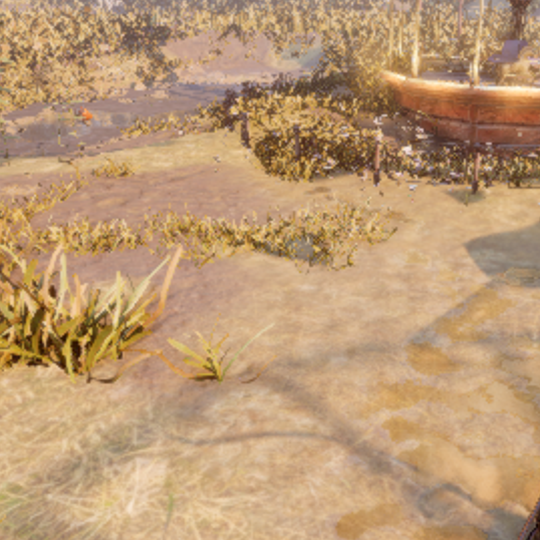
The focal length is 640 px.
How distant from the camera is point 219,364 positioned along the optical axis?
21.6ft

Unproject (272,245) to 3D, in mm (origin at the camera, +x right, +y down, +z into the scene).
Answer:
(100, -340, 9917)

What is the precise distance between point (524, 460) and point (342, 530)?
5.97ft

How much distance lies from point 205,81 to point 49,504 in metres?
28.3

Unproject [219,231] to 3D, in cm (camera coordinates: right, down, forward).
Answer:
(-74, -59, 1094)

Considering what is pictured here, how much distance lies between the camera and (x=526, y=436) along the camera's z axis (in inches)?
222

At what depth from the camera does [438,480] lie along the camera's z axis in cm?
522

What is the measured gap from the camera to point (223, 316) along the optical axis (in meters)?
8.06

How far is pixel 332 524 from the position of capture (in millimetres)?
4851

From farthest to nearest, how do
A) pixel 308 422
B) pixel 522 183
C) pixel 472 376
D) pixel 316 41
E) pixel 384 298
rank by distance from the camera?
pixel 316 41 → pixel 522 183 → pixel 384 298 → pixel 472 376 → pixel 308 422

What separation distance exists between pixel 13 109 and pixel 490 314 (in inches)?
851

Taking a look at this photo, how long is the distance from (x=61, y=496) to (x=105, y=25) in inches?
1368

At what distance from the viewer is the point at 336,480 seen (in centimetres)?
525

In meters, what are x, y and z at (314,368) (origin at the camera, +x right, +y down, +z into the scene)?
(0.51, 1.07, 6.89)

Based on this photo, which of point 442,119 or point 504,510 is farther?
point 442,119

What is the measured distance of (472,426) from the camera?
230 inches

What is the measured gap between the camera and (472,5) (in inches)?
1963

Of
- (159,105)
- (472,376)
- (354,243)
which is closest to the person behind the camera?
(472,376)

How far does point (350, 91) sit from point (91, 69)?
44.9 feet

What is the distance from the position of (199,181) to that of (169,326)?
6.26m

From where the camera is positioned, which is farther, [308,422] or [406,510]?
[308,422]

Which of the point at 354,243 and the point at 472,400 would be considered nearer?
the point at 472,400

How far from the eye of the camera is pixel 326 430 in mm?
5868
